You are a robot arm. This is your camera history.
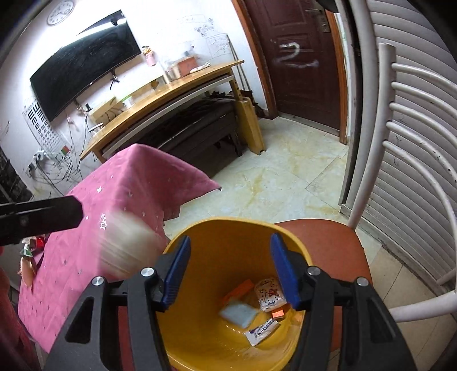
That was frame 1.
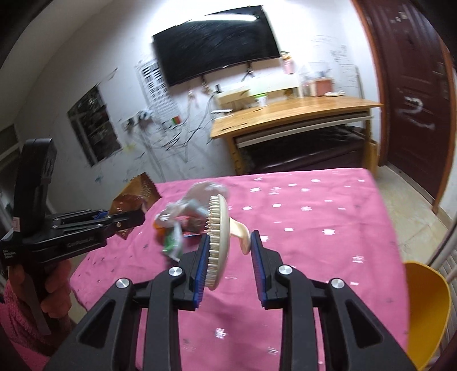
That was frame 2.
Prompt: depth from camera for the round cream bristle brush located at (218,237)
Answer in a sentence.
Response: From where the picture was taken, the round cream bristle brush located at (218,237) is about 4.6in away.

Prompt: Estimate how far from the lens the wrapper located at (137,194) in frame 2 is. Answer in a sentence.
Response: Along the camera's viewing axis, the wrapper located at (137,194) in frame 2 is 7.2in out.

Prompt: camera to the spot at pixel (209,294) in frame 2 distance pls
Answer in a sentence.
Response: The distance from the camera to the spot at pixel (209,294) in frame 2 is 7.2in.

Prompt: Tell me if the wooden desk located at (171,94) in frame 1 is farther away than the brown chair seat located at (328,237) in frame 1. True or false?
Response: true

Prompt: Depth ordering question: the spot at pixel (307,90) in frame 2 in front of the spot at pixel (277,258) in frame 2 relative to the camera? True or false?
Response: false

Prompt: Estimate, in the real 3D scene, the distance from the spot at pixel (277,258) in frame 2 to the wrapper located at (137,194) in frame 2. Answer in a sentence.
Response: A straight line from the spot at pixel (277,258) in frame 2 to the wrapper located at (137,194) in frame 2 would be 6.5in long.

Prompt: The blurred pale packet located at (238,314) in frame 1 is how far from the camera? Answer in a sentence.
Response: Relative to the camera, the blurred pale packet located at (238,314) in frame 1 sits at a depth of 12.8in.

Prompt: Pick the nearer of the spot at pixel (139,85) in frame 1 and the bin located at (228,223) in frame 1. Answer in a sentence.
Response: Between the spot at pixel (139,85) in frame 1 and the bin located at (228,223) in frame 1, the one closer to the camera is the bin located at (228,223) in frame 1.

